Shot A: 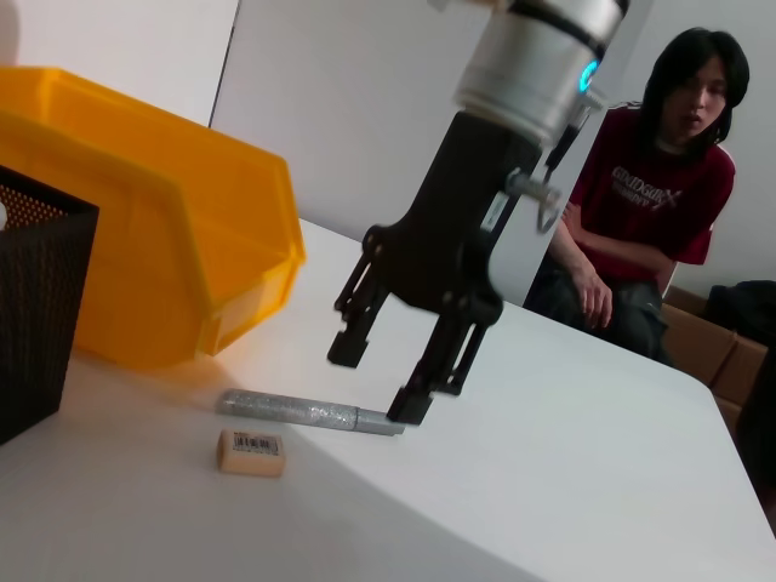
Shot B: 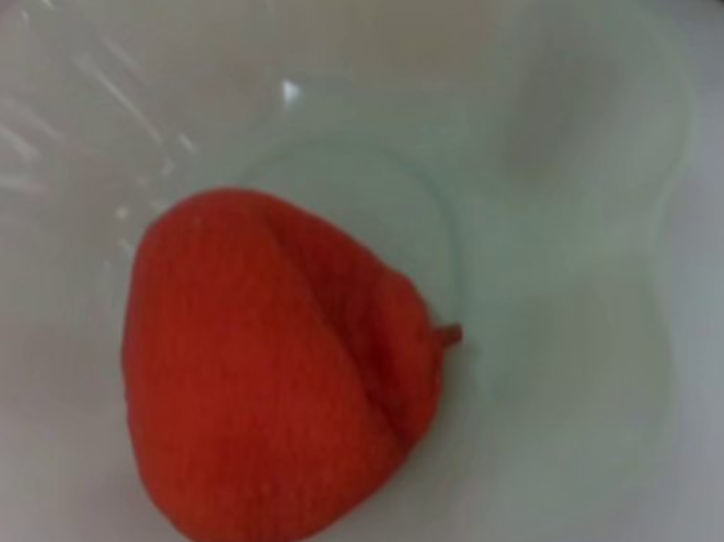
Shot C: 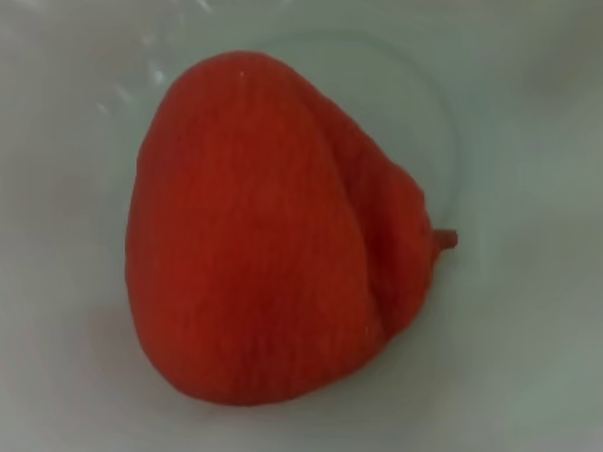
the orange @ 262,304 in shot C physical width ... 3.0 inches
